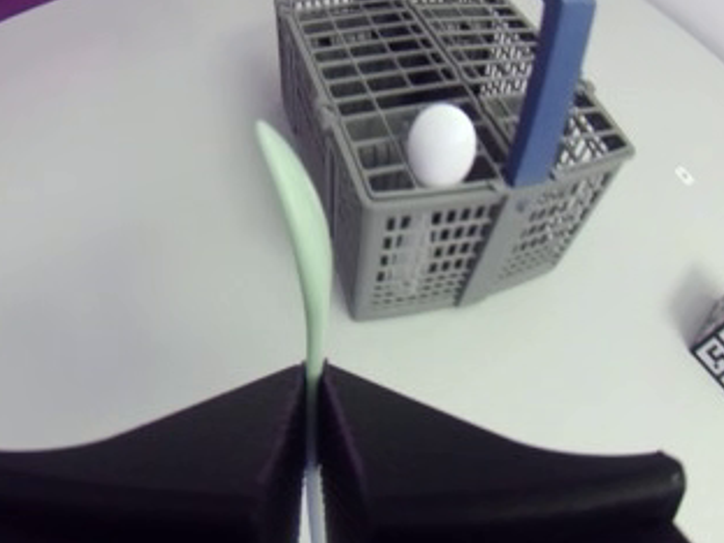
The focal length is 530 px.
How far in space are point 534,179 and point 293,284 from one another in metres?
0.165

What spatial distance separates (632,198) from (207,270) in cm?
32.6

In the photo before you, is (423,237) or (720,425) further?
(720,425)

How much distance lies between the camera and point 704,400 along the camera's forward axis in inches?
11.69

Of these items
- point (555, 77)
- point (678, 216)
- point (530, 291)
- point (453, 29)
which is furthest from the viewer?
point (678, 216)

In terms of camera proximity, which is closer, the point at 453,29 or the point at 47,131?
the point at 453,29

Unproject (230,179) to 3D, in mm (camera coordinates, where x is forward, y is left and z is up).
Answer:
(365, 93, 65)

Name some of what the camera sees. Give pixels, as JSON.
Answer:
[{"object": "thin pale-green flat plastic utensil", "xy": [298, 230]}]

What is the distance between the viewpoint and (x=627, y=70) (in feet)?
1.566

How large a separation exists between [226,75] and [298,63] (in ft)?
0.540

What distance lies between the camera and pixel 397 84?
0.256 m

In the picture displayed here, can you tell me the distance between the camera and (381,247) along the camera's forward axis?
0.784 feet

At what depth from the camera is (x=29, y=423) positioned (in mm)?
261

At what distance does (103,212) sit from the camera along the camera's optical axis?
0.344m

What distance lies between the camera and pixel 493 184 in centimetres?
21.8

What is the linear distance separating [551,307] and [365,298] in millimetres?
130

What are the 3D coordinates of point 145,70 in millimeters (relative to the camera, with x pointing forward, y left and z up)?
(428, 197, 183)

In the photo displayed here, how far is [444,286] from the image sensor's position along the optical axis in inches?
11.50
